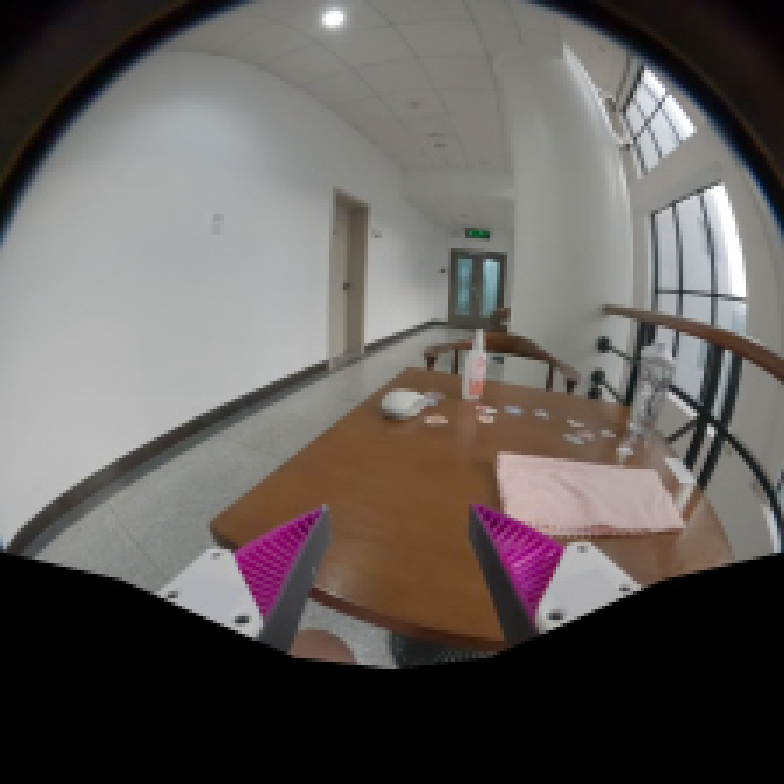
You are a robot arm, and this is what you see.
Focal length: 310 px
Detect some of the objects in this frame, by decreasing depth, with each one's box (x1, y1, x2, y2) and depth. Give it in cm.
wooden chair: [424, 332, 581, 392]; 132.0 cm
clear plastic bottle: [462, 329, 486, 399]; 64.7 cm
white computer mouse: [382, 388, 427, 420]; 55.0 cm
clear plastic bottle: [620, 343, 676, 452]; 48.3 cm
pink cloth: [497, 452, 682, 539]; 33.1 cm

